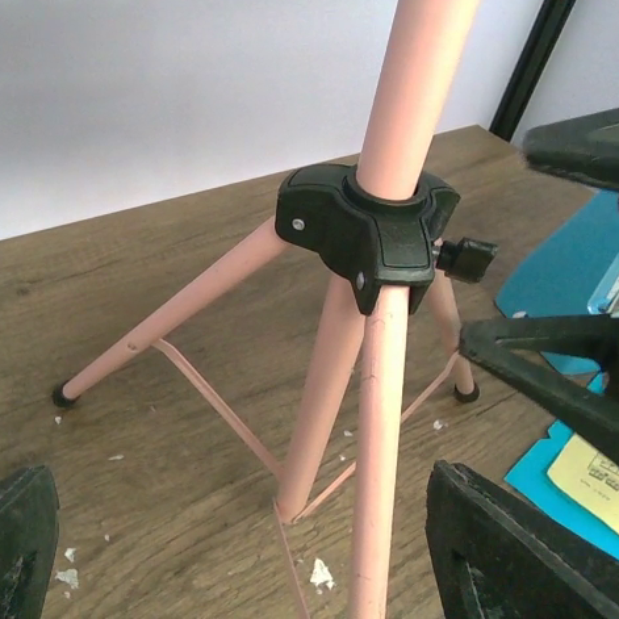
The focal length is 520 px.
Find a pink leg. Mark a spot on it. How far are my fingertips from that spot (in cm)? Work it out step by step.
Where the fingertips would meet: at (242, 495), depth ~ 9.5 cm
Pink leg: at (341, 326), depth ~ 21.0 cm
Forward = object depth - fingertip depth = 21.0 - 9.5 = 11.5 cm
Right of the fingertips ~ 4.1 cm
Down from the fingertips ~ -2.7 cm
Total distance = sqrt(forward**2 + right**2 + down**2) = sqrt(11.5**2 + 4.1**2 + (-2.7)**2) = 12.5 cm
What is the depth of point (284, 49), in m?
0.579
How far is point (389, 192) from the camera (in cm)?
16.3
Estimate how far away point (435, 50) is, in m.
0.128
